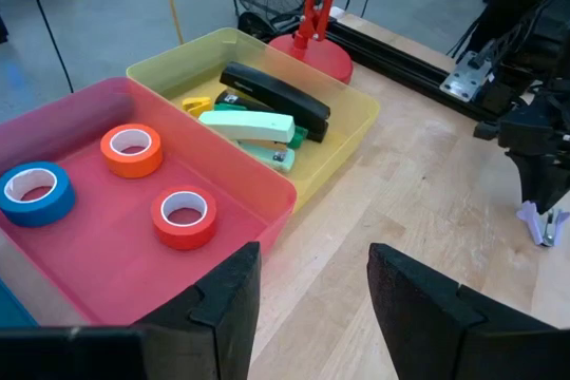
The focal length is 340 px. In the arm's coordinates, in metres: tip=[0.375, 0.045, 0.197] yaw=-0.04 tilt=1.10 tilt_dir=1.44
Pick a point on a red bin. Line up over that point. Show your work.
Red bin: at (257, 195)
Going straight down, the gripper lands: below the image
Gap right in the image ~ -0.005 m
Gap up in the image ~ 0.173 m
Image right, in the arm's axes = (cos(yaw), sin(yaw)) = (cos(-0.04), sin(-0.04)) = (0.999, -0.040)
Image up, in the arm's axes = (-sin(yaw), cos(yaw)) = (0.040, 0.999)
Move = gap right * image right + gap up * image up = -0.005 * (0.999, -0.040) + 0.173 * (0.040, 0.999) = (0.002, 0.173) m
New position = tip + move = (0.375, 0.045) + (0.002, 0.173) = (0.377, 0.218) m
Distance to move = sqrt(0.002**2 + 0.173**2) = 0.173 m
Lined up already (within 0.02 m)? 0.173 >= 0.02, so no
